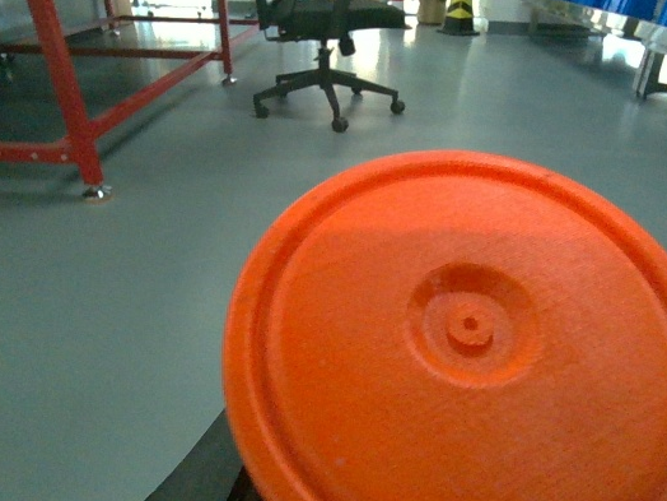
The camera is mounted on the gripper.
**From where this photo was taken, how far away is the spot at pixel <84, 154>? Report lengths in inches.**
Somewhere near 57 inches.

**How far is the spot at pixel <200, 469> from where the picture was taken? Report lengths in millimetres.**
Looks like 71 millimetres.

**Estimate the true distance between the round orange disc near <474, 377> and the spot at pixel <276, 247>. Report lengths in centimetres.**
It's about 3 centimetres.

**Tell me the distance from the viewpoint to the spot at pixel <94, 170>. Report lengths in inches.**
It's 58 inches away.

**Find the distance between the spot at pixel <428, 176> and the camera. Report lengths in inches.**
Estimated at 3 inches.

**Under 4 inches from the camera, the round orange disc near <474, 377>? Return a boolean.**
True

